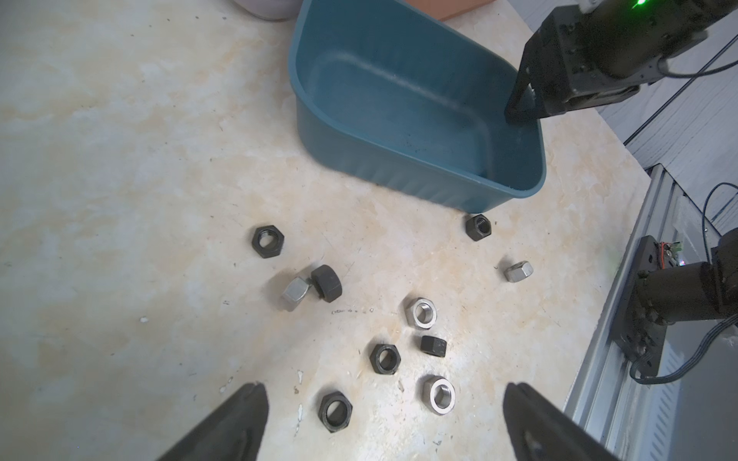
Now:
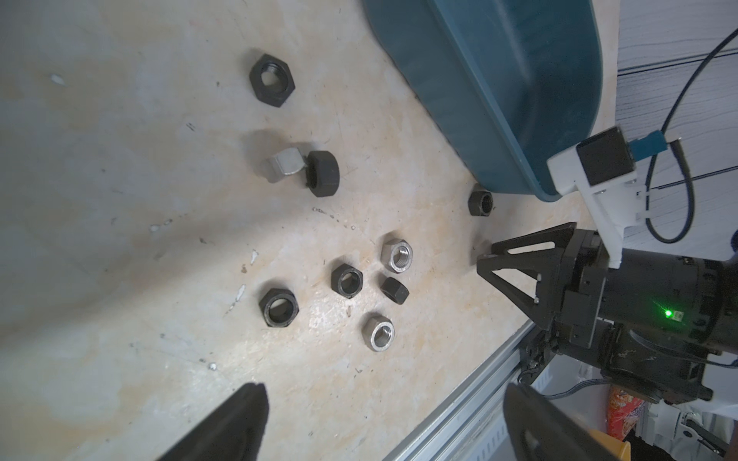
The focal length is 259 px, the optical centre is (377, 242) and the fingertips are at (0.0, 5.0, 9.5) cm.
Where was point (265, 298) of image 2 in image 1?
[321, 407]
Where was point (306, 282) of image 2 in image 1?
[351, 377]
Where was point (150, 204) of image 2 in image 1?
[214, 372]
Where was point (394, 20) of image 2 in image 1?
[332, 152]
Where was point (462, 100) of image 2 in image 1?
[407, 169]
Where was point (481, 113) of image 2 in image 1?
[425, 169]
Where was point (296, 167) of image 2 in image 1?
[303, 291]
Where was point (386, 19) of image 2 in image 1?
[327, 154]
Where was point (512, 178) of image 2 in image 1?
[487, 195]
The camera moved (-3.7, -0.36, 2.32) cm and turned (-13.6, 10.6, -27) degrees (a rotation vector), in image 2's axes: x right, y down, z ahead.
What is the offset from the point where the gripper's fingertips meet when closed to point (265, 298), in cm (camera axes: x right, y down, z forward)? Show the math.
In image 1: (321, 407)
Lens distortion: small, but non-square pixels can throw off triangulation
Estimated depth ≈ 15.7 cm
Right of the camera ≈ -6.8 cm
Down from the camera ≈ 3.2 cm
Offset = (right, down, depth) - fingertips = (-6.8, 3.2, 15.7) - (0.0, 5.0, 9.5) = (-6.8, -1.8, 6.2) cm
Would the fingertips close on that exact spot? no
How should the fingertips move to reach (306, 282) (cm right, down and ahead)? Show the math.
In image 1: (351, 377)
Lens distortion: small, but non-square pixels can throw off triangulation
Estimated depth ≈ 17.6 cm
Right of the camera = (x - centre x) · depth / focal length = (306 - 377) · 17.6 / 259 = -4.8 cm
Down from the camera = (y - centre y) · depth / focal length = (282 - 242) · 17.6 / 259 = 2.7 cm
Offset = (right, down, depth) - fingertips = (-4.8, 2.7, 17.6) - (0.0, 5.0, 9.5) = (-4.8, -2.3, 8.1) cm
Would the fingertips close on that exact spot? no
